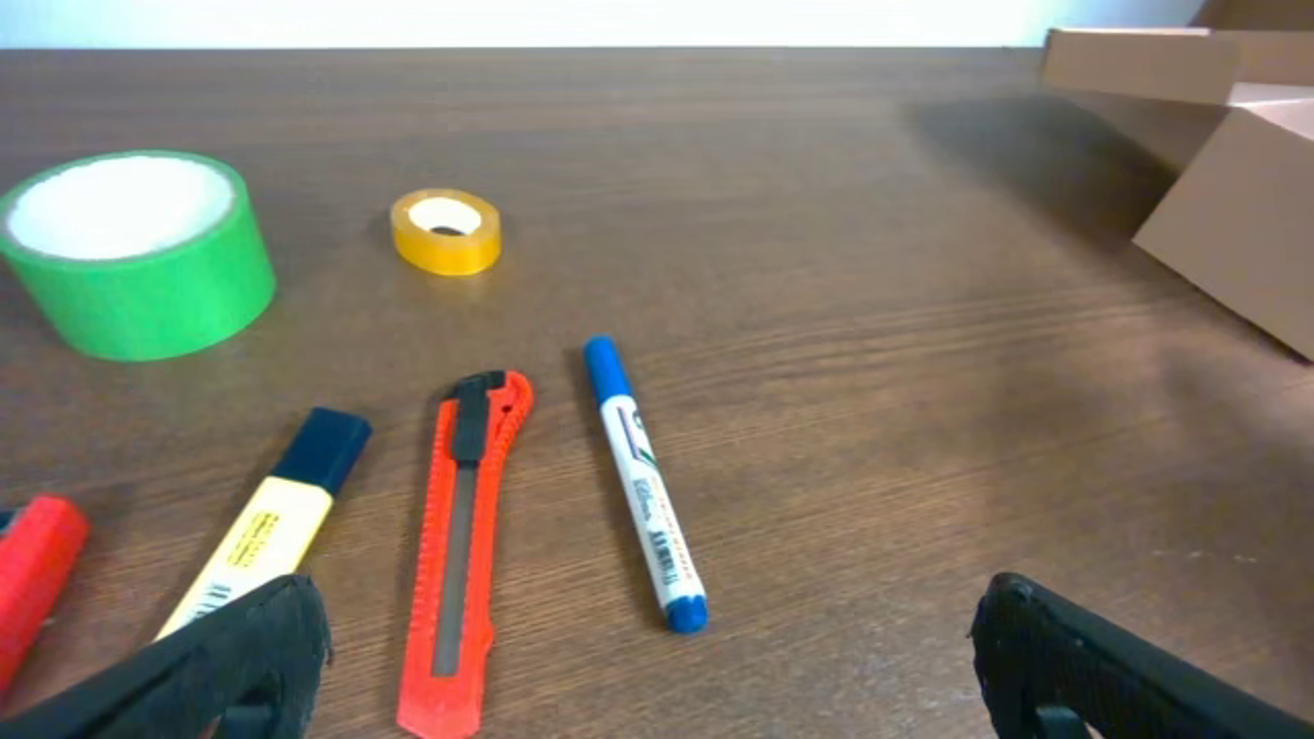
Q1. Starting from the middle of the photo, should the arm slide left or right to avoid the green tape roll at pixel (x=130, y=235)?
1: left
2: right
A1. 2: right

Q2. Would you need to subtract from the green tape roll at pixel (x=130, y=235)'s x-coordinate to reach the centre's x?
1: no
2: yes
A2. 1: no

